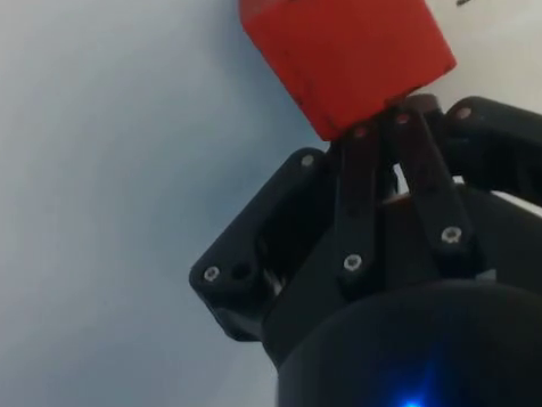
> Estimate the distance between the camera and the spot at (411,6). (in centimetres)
19.1
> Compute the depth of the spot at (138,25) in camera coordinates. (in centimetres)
25.8
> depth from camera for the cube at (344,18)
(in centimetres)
19.3
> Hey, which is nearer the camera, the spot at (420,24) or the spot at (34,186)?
spot at (420,24)
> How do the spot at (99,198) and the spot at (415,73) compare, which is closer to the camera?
spot at (415,73)
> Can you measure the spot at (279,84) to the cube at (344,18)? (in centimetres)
8.7
